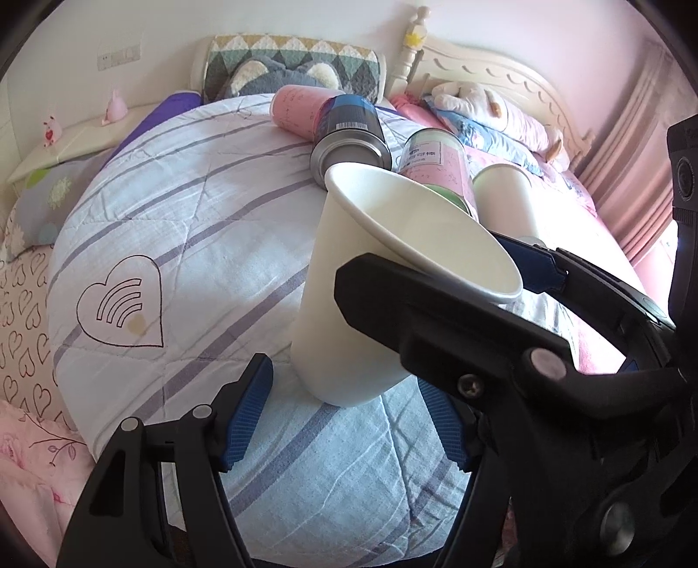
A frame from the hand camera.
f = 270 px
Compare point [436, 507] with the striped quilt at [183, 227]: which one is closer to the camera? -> It's point [436, 507].
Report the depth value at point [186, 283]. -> I'd estimate 0.133 m.
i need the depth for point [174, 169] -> 0.186 m, roughly.
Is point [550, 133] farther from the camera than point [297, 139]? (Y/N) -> Y.
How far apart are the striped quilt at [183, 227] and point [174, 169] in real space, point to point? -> About 0.082 m apart.
